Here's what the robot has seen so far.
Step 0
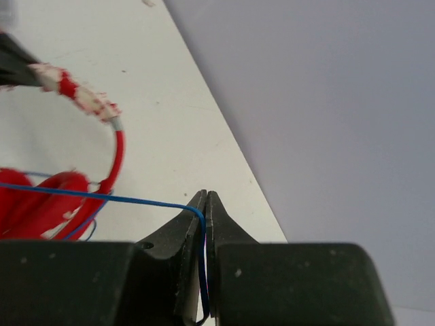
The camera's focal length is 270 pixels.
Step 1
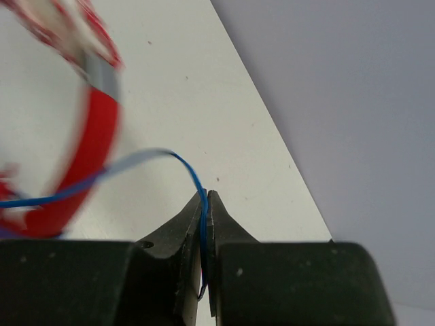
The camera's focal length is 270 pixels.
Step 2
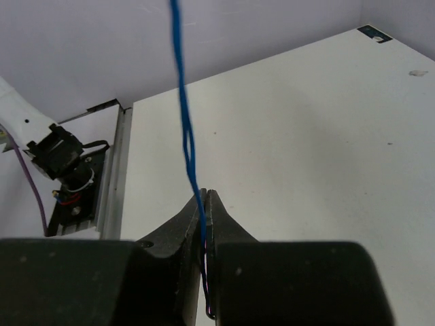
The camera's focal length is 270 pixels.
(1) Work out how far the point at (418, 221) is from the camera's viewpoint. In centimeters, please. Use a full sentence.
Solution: From the lens, the point at (418, 221) is about 35.3 cm away.
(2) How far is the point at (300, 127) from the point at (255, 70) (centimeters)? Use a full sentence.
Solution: The vector from the point at (300, 127) to the point at (255, 70) has a length of 27.1 cm.
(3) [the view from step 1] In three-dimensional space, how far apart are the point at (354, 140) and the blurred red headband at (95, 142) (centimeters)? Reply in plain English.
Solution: Straight-line distance, the point at (354, 140) to the blurred red headband at (95, 142): 51.7 cm.
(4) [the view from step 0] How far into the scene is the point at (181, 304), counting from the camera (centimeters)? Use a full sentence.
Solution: Measured from the camera, the point at (181, 304) is 6.5 cm away.
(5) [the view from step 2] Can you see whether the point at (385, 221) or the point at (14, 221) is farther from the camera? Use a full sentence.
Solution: When the point at (385, 221) and the point at (14, 221) are compared by camera distance, the farther is the point at (14, 221).
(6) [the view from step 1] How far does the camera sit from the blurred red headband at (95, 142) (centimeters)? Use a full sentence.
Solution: The blurred red headband at (95, 142) appears at a camera distance of 11.4 cm.
